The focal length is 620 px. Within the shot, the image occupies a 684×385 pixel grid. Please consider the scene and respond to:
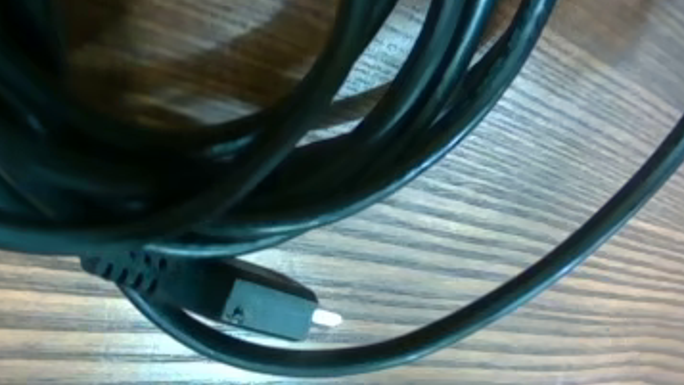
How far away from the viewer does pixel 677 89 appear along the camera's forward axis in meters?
0.20

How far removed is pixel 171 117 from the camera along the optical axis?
0.12 metres

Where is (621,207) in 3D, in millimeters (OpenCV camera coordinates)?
(63, 4, 150)

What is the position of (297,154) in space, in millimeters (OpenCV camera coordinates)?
(-9, -7, 121)

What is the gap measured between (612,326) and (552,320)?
4.2 cm

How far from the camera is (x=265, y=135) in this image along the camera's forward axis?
0.331 ft

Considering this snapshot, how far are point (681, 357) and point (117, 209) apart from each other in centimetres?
30.3

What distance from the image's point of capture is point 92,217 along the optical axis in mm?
89

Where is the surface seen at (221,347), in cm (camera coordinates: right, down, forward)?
(-2.8, 3.5, 13.7)

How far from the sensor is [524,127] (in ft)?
0.56

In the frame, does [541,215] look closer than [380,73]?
No

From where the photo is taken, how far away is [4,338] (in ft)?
0.39

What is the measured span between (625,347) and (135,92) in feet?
0.78

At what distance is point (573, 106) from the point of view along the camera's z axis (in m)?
0.18

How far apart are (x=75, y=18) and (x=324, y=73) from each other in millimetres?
43

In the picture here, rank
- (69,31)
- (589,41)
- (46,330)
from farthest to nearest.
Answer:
(589,41) → (46,330) → (69,31)

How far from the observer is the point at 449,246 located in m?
0.18

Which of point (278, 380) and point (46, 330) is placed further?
point (278, 380)

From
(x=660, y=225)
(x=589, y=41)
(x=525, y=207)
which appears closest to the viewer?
(x=589, y=41)

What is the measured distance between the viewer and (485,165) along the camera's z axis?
0.17 metres

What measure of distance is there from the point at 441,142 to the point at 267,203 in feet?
0.13

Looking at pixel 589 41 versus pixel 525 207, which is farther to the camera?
pixel 525 207

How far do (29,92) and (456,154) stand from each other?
0.11 metres
